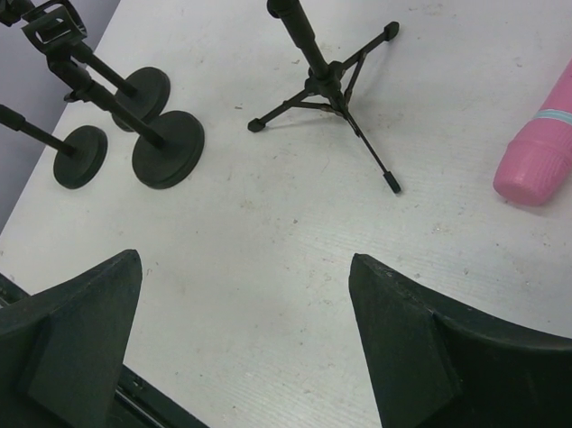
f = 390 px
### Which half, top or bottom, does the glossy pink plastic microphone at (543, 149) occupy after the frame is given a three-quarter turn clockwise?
top

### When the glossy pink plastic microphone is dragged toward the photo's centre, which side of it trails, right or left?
right

